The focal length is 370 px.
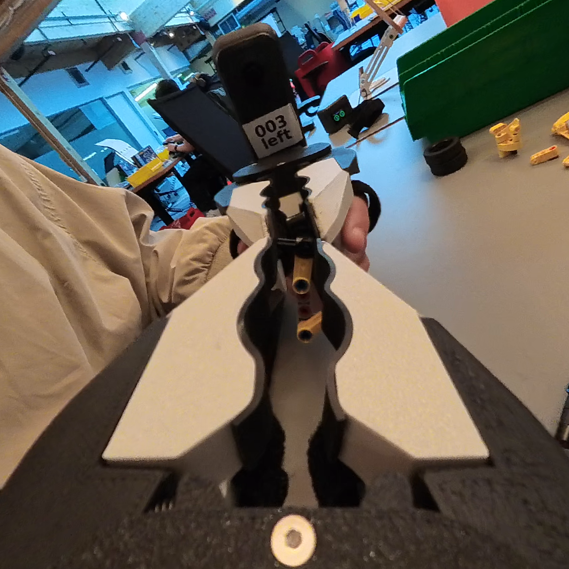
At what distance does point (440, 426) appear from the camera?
6.7 centimetres

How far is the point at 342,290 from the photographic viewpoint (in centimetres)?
10.4

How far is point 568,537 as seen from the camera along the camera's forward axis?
0.051 meters

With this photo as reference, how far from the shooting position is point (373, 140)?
69.2cm

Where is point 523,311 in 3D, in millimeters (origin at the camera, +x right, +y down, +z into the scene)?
(159, 18, 237)

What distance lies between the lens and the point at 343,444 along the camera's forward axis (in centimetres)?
7.1

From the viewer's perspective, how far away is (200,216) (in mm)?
3291

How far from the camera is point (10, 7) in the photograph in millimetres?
4479

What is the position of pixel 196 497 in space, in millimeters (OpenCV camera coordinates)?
(-13, 33, 58)

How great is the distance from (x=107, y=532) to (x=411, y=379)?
0.059 metres

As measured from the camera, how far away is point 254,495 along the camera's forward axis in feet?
0.800

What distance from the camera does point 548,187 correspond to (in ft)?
1.042

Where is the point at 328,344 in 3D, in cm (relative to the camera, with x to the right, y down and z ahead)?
(4.1, 5.3, 32.4)

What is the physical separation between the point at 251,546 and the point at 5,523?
38 millimetres
